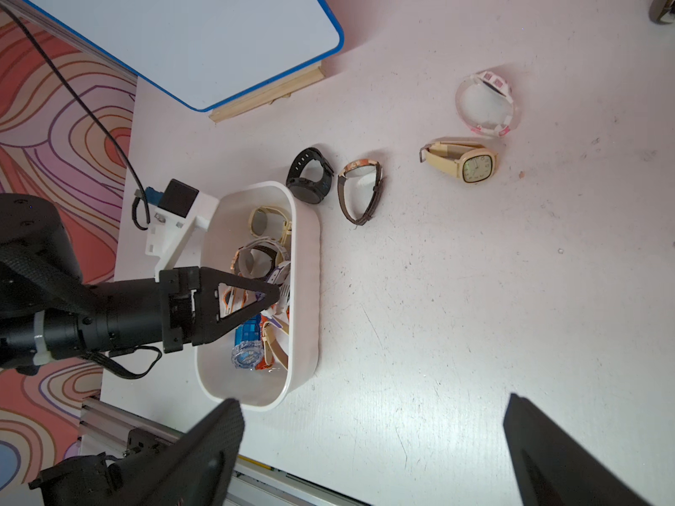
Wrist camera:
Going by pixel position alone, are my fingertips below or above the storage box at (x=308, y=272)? The fingertips appear below the storage box at (x=308, y=272) in the frame.
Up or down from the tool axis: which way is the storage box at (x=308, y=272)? Shift down.
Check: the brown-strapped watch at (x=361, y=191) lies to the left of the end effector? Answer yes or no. Yes.
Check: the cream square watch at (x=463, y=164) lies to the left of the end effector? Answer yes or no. No.
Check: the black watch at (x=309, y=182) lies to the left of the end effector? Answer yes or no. Yes.
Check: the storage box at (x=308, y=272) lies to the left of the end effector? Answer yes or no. Yes.
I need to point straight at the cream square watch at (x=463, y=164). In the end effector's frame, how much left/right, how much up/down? Move 8.2 cm right and 3.4 cm up.
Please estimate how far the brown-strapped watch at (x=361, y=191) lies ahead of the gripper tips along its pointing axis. About 29.5 cm along the axis.
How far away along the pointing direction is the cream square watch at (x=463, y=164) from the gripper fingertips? 23.1 cm.
